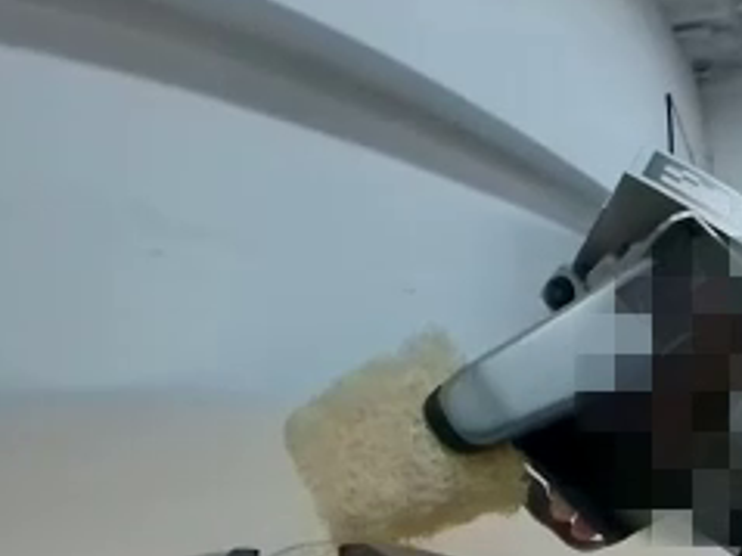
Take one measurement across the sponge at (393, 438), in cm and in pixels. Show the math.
Real span: about 5.6 cm
Endpoints: (356, 370), (442, 528)
Span in the image = sqrt((442 - 356)^2 + (528 - 370)^2) = 180 px
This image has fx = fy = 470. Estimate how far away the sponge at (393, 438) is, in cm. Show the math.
Depth = focal length * real span / span in the image = 470 * 5.6 / 180 = 14.6 cm
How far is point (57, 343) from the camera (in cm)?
66.3
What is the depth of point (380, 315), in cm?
105.5
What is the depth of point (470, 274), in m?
1.235
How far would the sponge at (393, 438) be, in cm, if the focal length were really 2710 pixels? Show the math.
Depth = focal length * real span / span in the image = 2710 * 5.6 / 180 = 84.3 cm
